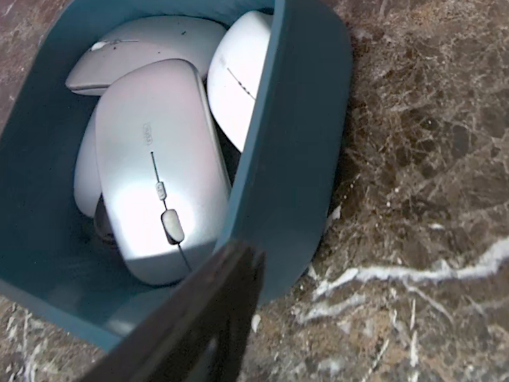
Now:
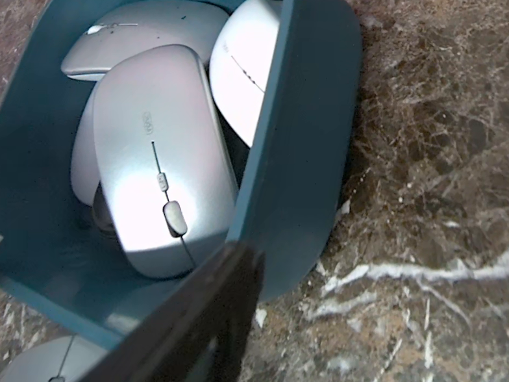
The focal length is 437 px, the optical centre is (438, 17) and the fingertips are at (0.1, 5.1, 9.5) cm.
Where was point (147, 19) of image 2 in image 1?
[148, 35]
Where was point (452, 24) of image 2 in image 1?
[438, 34]
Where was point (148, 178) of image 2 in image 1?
[147, 188]
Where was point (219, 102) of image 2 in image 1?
[215, 113]
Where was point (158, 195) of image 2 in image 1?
[156, 203]
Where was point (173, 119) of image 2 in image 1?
[172, 131]
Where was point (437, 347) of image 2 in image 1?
[422, 346]
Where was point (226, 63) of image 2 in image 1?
[222, 75]
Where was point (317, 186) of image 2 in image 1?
[307, 191]
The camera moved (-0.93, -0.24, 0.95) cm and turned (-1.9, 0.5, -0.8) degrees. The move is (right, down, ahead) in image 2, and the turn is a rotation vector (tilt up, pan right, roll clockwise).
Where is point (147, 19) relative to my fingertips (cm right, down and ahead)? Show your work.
In image 1: (148, 35)
Lens distortion: small
Without the rotation = (148, 35) rotated by (1.9, -0.5, 0.8) degrees = (143, 16)
Shift in x = 143 - 147 = -4 px, too small to triangulate
Depth by eye: about 27.6 cm
Right of the camera = (x - centre x) * depth / focal length = (147 - 438) * 27.6 / 437 = -18.4 cm
Down from the camera = (y - centre y) * depth / focal length = (19 - 17) * 27.6 / 437 = 0.1 cm
From the fingertips = (right, down, depth) - fingertips = (-18.4, 0.1, 27.6) - (0.1, 5.1, 9.5) = (-18.5, -5.0, 18.1) cm
If I closed now, would that point be between the fingertips? no
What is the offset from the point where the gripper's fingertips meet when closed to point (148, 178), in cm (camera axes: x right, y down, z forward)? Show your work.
In image 1: (147, 188)
Lens distortion: small, but non-square pixels can throw off triangulation
Depth by eye: about 21.7 cm
Right of the camera: about -14.4 cm
Down from the camera: about 7.5 cm
From the fingertips = (right, down, depth) - fingertips = (-14.4, 7.5, 21.7) - (0.1, 5.1, 9.5) = (-14.5, 2.4, 12.2) cm
If I closed now, would that point be between the fingertips? no
